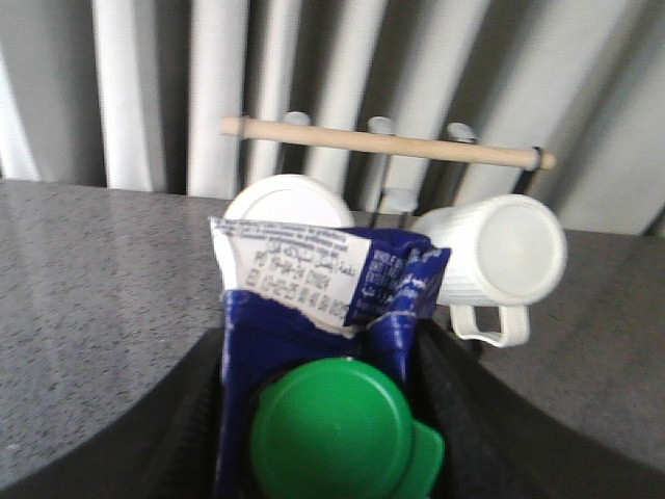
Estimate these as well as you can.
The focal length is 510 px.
Check which of pixel (51, 396) and pixel (138, 280) is farther from the camera. Answer in a sentence. -> Pixel (138, 280) is further away.
Check which of pixel (476, 298) and pixel (284, 81) is farther from the camera. Answer in a sentence. -> Pixel (284, 81) is further away.
Check which of pixel (589, 135) and pixel (137, 36) is farther from the camera. Answer in a sentence. -> Pixel (589, 135) is further away.
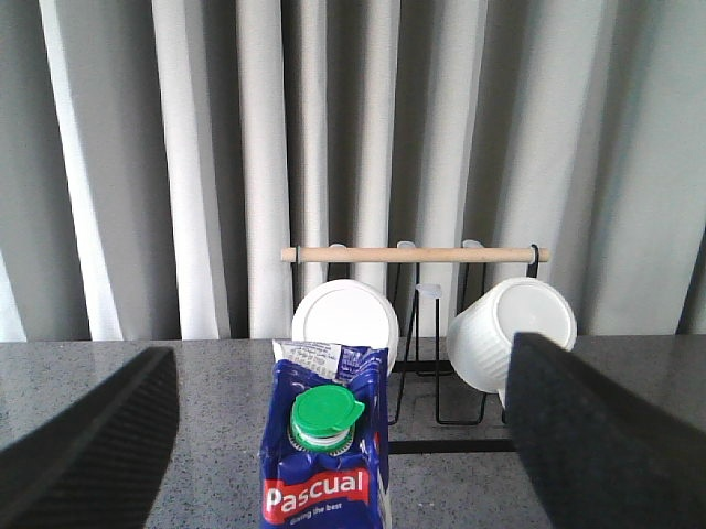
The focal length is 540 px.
Check which of pixel (246, 170) and pixel (298, 413) is farther from the camera. Answer in a sentence. -> Pixel (246, 170) is further away.
Check which of pixel (226, 146) and pixel (83, 506) is farther from the camera. Answer in a sentence. -> Pixel (226, 146) is further away.
Check which of pixel (220, 405) and pixel (59, 442) is farther from the camera. Answer in a sentence. -> Pixel (220, 405) is further away.
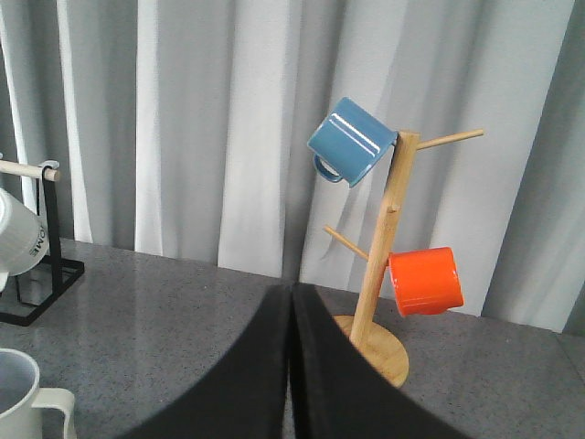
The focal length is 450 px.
Check which of pixel (40, 122) and pixel (98, 355) is farther from the camera. Answer in a sentence. -> Pixel (40, 122) is further away.
Check which of pixel (560, 121) and pixel (17, 235) is farther from the camera. Answer in a sentence. -> Pixel (560, 121) is further away.
